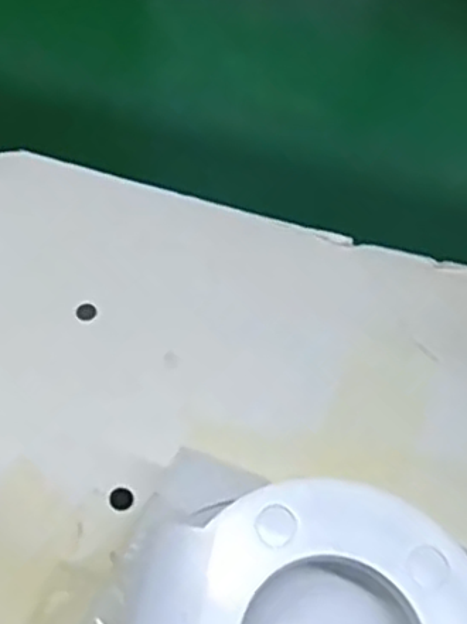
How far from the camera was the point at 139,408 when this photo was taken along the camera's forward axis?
1.269 feet

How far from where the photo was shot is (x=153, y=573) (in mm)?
222

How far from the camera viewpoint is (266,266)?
17.34 inches

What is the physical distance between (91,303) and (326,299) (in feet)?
0.404

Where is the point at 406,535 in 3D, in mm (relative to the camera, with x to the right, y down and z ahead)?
(45, 58, 217)

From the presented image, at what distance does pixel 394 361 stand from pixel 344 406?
0.124 ft

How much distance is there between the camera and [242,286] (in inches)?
17.06

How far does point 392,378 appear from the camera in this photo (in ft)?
1.323

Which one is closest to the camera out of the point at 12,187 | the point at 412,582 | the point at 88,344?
the point at 412,582

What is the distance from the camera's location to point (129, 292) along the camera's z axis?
433mm

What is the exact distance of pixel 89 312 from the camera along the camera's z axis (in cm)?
42.5

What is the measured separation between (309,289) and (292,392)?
0.065 m

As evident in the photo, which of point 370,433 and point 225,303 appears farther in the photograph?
point 225,303

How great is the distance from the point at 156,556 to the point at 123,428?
0.158m

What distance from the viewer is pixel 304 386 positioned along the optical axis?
396mm

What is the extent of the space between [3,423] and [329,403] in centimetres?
15.4

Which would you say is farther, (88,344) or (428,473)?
(88,344)

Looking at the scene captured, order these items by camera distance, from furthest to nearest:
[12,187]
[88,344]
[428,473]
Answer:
1. [12,187]
2. [88,344]
3. [428,473]

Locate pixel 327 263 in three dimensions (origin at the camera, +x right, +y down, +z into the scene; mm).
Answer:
(50, -26, 443)

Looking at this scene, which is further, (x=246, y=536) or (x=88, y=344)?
(x=88, y=344)

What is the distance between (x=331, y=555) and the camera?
214mm

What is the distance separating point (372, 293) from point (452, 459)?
97 millimetres

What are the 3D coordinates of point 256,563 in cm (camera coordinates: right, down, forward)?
(0.6, 6.4, 21.1)
